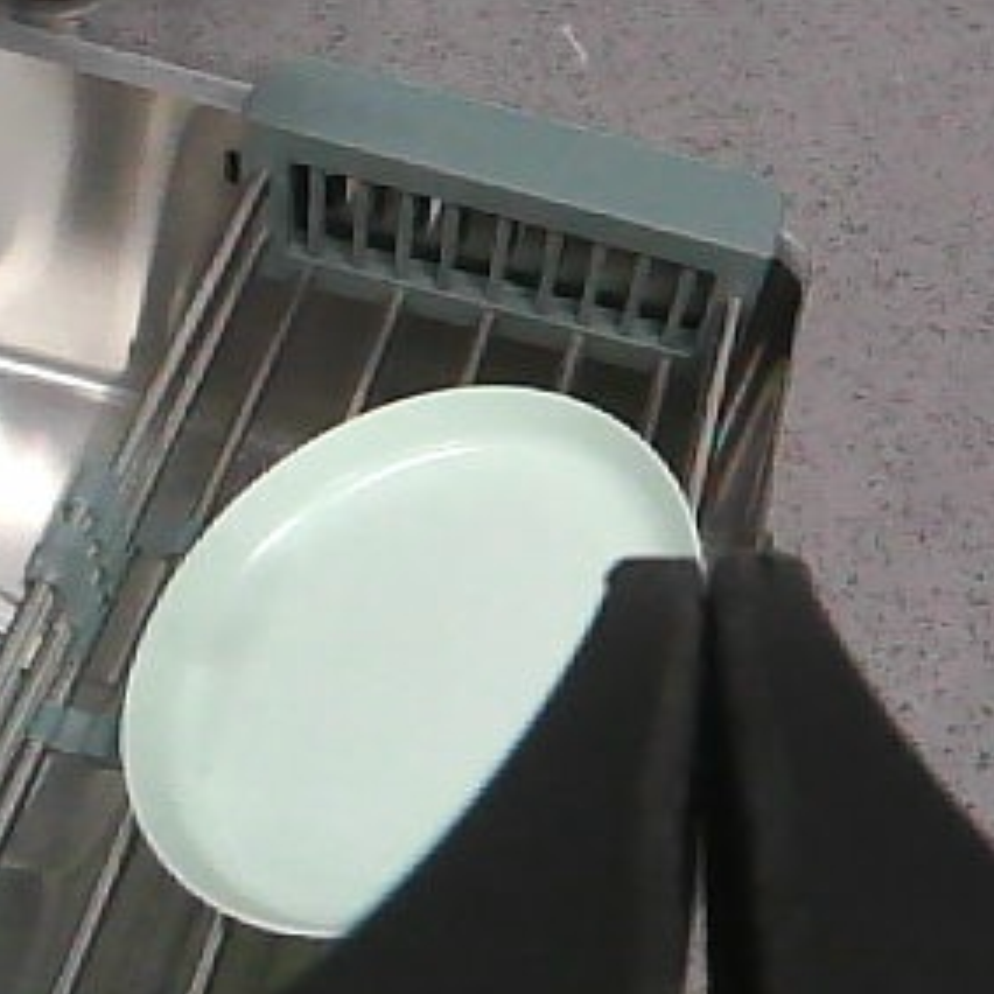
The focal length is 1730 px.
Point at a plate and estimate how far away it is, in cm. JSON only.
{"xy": [362, 635], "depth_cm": 54.3}
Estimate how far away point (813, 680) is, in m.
0.097
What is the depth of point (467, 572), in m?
0.548
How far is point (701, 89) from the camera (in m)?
0.650
